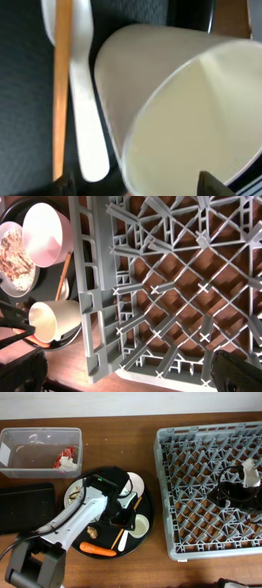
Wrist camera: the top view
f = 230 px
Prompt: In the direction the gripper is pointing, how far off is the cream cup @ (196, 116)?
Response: 1.8 in.

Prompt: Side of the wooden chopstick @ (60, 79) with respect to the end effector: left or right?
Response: Left.

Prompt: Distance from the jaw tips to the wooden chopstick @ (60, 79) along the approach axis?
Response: 2.2 in.

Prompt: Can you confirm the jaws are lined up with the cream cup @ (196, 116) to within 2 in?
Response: Yes.

